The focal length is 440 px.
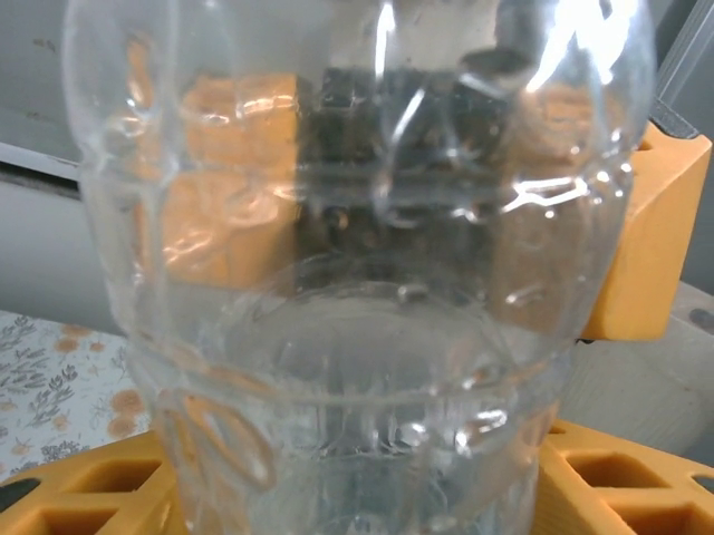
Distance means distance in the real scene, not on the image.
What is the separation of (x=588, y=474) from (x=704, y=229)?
861 mm

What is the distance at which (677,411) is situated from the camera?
417 millimetres

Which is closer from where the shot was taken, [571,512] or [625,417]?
[571,512]

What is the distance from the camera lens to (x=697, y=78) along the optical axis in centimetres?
62.0

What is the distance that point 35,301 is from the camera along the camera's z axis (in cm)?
77.5

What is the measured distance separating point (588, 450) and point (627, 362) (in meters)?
0.466

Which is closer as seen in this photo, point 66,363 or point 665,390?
point 665,390

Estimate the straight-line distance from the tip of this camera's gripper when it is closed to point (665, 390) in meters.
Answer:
0.459

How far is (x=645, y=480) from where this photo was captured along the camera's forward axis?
6.3 cm

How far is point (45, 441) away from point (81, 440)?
3.6 cm

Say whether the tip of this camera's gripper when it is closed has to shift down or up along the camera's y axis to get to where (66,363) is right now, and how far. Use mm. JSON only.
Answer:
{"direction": "down", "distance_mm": 95}

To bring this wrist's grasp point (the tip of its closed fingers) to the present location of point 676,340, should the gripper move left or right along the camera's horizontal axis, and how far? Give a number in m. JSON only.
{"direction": "right", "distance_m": 0.308}

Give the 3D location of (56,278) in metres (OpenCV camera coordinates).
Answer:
(-0.518, 0.018, 0.761)

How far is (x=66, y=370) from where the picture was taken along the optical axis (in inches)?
22.70

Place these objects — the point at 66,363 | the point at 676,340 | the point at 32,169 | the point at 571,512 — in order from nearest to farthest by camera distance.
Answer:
the point at 571,512, the point at 676,340, the point at 66,363, the point at 32,169

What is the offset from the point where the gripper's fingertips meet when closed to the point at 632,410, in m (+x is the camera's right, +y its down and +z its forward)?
(0.290, 0.114, 0.360)

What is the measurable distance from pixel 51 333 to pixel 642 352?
2.457 ft

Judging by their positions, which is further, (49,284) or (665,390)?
(49,284)

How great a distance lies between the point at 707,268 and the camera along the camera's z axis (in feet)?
2.496

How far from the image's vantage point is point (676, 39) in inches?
23.50

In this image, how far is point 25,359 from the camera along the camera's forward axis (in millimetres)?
571

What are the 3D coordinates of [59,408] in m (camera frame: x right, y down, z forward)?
(-0.353, 0.170, 0.524)

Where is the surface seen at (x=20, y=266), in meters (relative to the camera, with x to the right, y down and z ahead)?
(-0.572, -0.001, 0.750)

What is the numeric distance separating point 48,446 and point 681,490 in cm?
59.1

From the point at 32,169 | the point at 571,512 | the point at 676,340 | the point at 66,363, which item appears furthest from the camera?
the point at 32,169

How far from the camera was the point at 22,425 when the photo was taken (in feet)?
1.618
